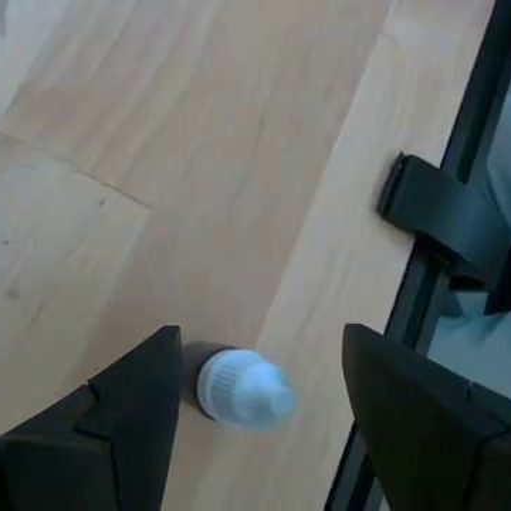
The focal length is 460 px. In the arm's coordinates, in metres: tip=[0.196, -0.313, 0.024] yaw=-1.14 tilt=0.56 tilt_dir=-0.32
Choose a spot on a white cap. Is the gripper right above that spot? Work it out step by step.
White cap: pixel (246, 396)
Going straight down, the gripper lands at: (212, 329)
Error right in the picture ≈ -0.004 m
Error up in the picture ≈ -0.013 m
Picture right, in the arm's axes = (cos(yaw), sin(yaw)) = (cos(-1.14), sin(-1.14)) = (0.418, -0.909)
Picture up, in the arm's axes = (-sin(yaw), cos(yaw)) = (0.909, 0.418)
Move = error right × picture right + error up × picture up = -0.004 × (0.418, -0.909) + (-0.013) × (0.909, 0.418) = (-0.013, -0.002) m
Target = tip + move = (0.196, -0.313) + (-0.013, -0.002) = (0.183, -0.315) m
Distance to move = √((-0.013)² + (-0.002)²) = 0.013 m
Lined up (within 0.02 m)? 0.013 < 0.02, so yes
